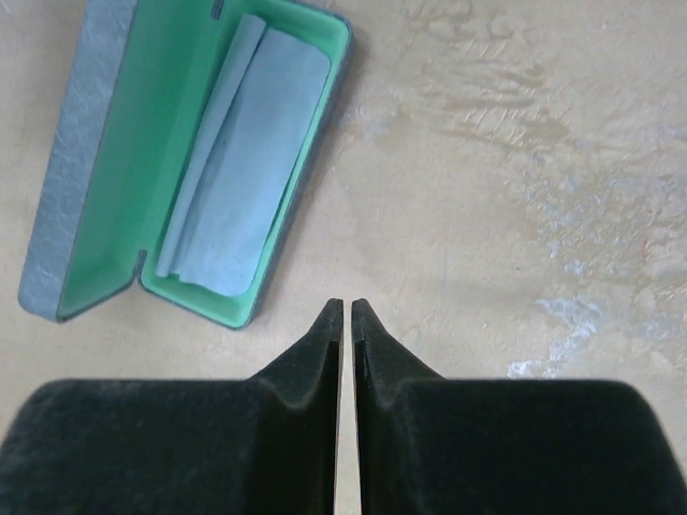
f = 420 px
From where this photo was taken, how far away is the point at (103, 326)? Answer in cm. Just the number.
24.9

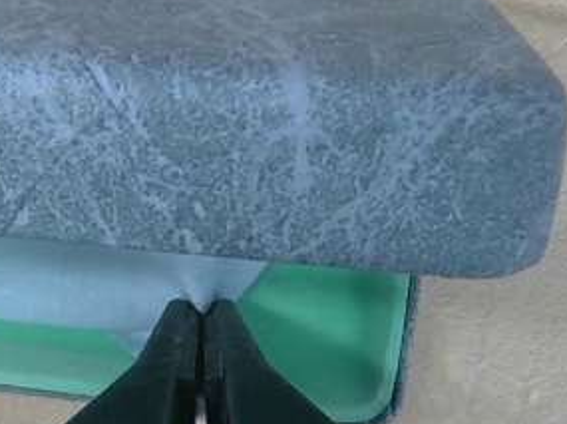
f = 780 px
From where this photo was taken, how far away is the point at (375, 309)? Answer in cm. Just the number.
15.4

